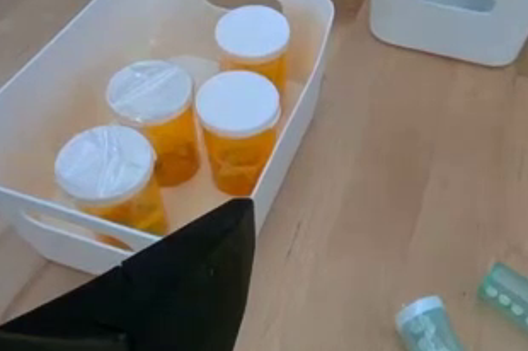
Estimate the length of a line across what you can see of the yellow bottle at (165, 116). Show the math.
Physical span ~ 7.1 cm
Edge pixels: (132, 64), (198, 166)
Span in the image = sqrt((198 - 132)**2 + (166 - 64)**2) = 121 px
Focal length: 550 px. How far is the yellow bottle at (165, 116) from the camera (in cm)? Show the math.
Depth = focal length * physical span / span in the image = 550 * 7.1 / 121 = 32.3 cm
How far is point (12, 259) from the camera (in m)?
0.308
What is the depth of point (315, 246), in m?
0.330
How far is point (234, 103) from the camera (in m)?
0.304
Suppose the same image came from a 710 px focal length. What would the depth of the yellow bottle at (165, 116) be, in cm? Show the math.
Depth = focal length * physical span / span in the image = 710 * 7.1 / 121 = 41.7 cm
